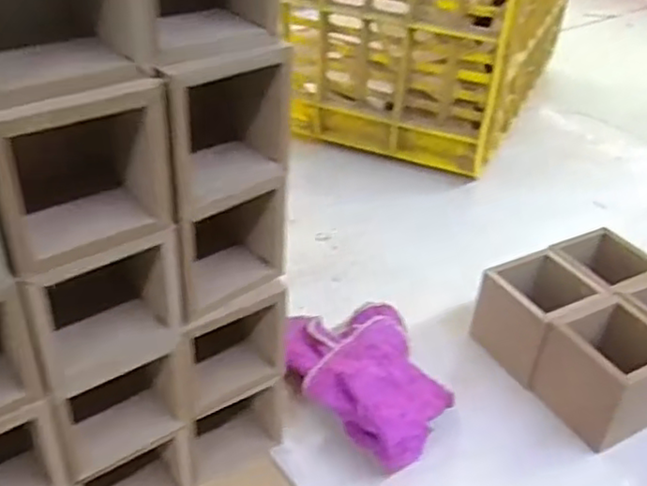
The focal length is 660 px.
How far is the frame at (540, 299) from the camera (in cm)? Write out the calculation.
Edge pixels: (561, 258), (488, 352)
Real size: about 8.3 cm
Apparent size = sqrt((561 - 488)^2 + (352 - 258)^2) = 119 px
Depth = focal length * real size / apparent size = 660 * 8.3 / 119 = 46.0 cm
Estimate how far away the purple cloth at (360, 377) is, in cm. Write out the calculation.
Edge pixels: (288, 317), (424, 445)
Real size: about 11.9 cm
Apparent size = sqrt((424 - 288)^2 + (445 - 317)^2) = 187 px
Depth = focal length * real size / apparent size = 660 * 11.9 / 187 = 42.0 cm
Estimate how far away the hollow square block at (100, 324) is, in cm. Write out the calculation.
Edge pixels: (34, 338), (179, 287)
Real size: about 6.6 cm
Apparent size = sqrt((179 - 34)^2 + (338 - 287)^2) = 154 px
Depth = focal length * real size / apparent size = 660 * 6.6 / 154 = 28.3 cm
